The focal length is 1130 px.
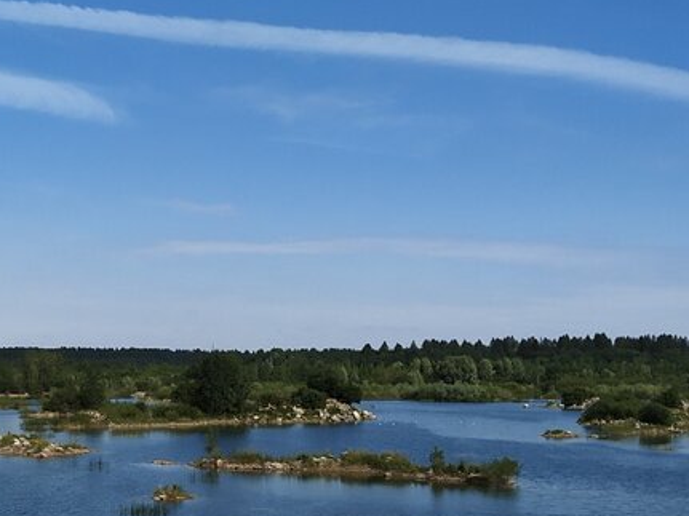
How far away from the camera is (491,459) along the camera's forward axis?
8048 centimetres

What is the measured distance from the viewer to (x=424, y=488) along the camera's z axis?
217 feet

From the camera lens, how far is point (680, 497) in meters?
63.9

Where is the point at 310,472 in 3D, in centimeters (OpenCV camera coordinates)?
(-223, 1382, 7280)

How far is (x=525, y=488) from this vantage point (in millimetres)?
66748

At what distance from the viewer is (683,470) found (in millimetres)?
79361

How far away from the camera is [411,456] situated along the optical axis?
81.2 meters

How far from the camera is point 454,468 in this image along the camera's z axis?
6917 cm

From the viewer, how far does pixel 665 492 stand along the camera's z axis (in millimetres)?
66060

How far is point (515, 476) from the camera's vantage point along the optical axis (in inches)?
2750
